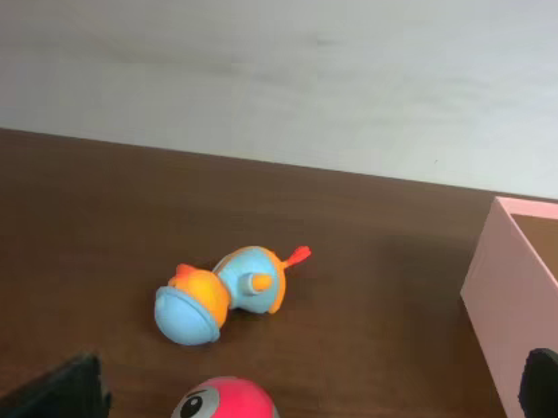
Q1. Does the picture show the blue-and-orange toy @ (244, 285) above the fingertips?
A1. Yes.

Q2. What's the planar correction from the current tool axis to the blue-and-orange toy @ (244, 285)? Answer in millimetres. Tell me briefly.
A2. Go 55 mm left and 117 mm down.

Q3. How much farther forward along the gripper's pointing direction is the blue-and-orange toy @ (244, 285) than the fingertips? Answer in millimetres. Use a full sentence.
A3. Only counting the approach direction, the blue-and-orange toy @ (244, 285) is forward of the fingertip plane by 203 mm.

